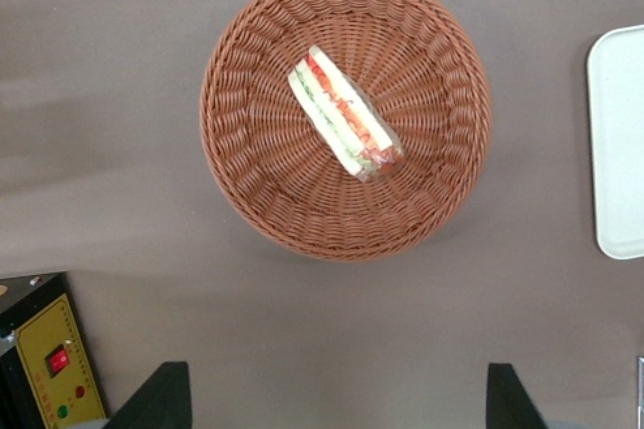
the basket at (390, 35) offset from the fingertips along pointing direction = 39.5 centimetres
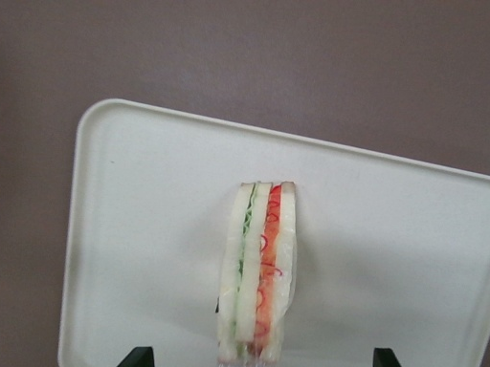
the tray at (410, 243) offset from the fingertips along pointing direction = 16.3 centimetres
